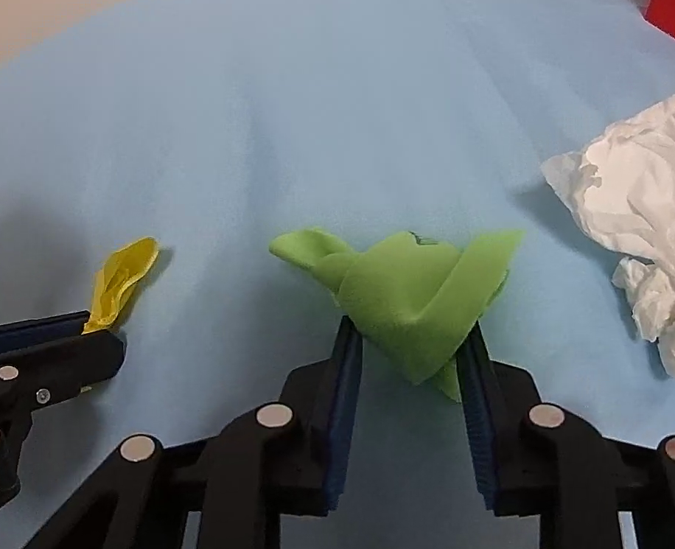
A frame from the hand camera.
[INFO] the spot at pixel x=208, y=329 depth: 15.0cm
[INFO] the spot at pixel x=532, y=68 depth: 18.7cm
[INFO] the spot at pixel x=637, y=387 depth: 11.5cm
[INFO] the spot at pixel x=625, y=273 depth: 12.7cm
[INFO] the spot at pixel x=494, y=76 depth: 18.8cm
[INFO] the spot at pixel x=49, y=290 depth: 17.1cm
